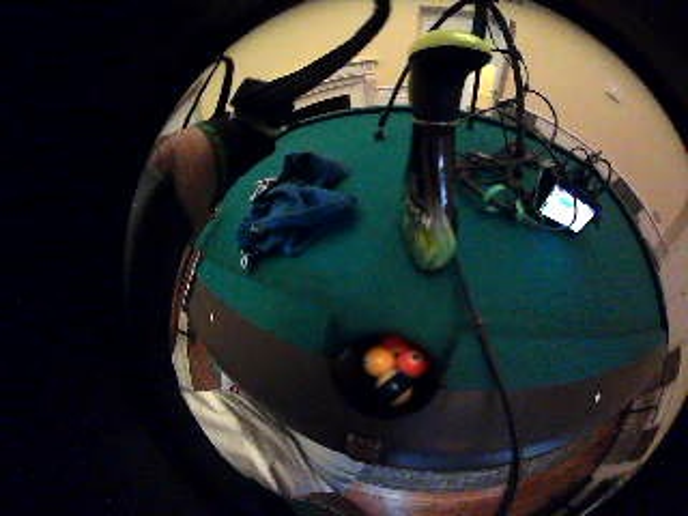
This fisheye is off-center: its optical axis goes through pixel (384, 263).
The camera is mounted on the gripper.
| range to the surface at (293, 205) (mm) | 236 |
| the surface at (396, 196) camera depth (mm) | 300 |
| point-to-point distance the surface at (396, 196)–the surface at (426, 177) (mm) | 169 |
